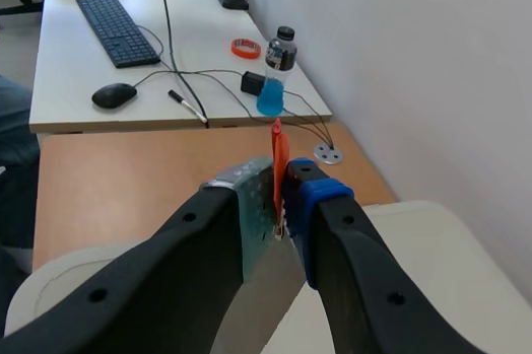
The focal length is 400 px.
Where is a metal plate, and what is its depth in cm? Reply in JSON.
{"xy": [330, 156], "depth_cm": 96.8}
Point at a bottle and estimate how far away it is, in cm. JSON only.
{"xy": [280, 52], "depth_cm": 90.2}
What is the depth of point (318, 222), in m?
0.10
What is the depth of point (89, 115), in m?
0.84
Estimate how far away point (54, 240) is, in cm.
63.6
